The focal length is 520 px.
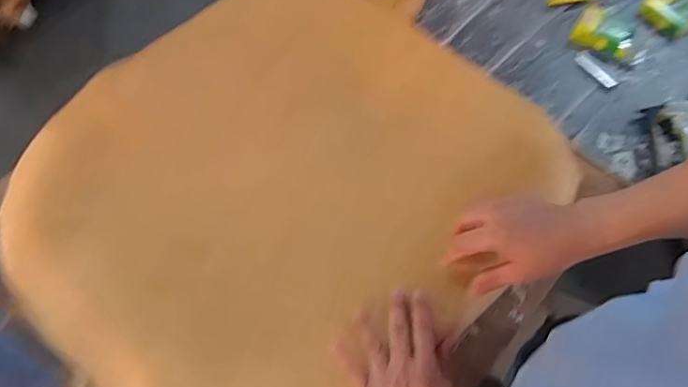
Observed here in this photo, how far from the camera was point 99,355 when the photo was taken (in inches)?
21.94

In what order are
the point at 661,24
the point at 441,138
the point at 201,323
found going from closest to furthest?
the point at 201,323, the point at 441,138, the point at 661,24

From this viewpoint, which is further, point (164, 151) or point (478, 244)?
point (164, 151)

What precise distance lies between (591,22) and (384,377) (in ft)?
3.386

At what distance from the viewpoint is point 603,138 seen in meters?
1.067

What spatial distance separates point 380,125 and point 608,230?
28.8 centimetres

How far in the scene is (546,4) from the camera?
122.0cm

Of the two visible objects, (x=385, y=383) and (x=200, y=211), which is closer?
(x=385, y=383)

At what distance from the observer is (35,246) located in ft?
1.970

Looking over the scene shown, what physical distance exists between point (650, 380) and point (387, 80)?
0.461 m

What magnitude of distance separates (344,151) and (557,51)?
2.480ft

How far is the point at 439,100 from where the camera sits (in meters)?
0.658

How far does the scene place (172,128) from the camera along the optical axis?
640 millimetres

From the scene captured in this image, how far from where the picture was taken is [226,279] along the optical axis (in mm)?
609

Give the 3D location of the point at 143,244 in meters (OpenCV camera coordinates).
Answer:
(-0.230, 0.059, 0.618)

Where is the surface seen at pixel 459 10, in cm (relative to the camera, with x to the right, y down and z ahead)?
(26.8, -42.2, 121.3)

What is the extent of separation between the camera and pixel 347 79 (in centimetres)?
64.4

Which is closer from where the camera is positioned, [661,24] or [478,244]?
[478,244]

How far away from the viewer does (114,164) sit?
2.086 ft

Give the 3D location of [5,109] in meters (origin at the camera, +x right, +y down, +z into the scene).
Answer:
(-1.315, -0.326, 2.151)

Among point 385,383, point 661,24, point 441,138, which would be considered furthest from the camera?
point 661,24

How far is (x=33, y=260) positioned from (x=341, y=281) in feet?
1.110

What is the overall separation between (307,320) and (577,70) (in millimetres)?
884
